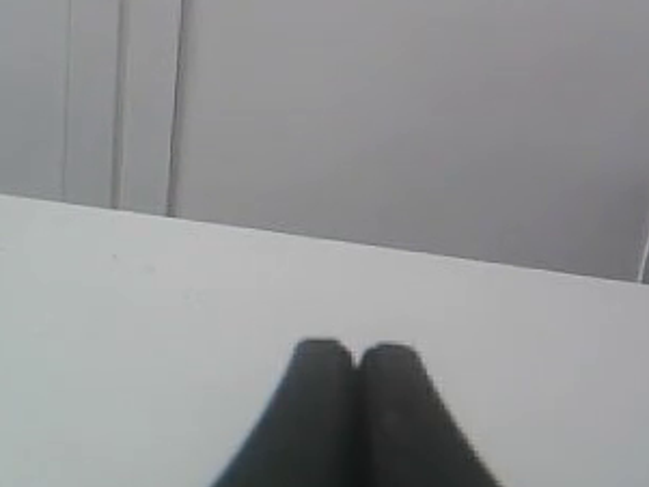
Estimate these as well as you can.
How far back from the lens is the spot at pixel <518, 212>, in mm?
1069 mm
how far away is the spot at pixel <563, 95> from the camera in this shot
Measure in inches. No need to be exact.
40 in
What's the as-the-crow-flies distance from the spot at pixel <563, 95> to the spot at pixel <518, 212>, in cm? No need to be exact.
13 cm
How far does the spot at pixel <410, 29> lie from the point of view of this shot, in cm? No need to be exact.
100 cm
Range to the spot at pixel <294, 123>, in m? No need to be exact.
1.06 m
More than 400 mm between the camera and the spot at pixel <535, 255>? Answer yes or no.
yes
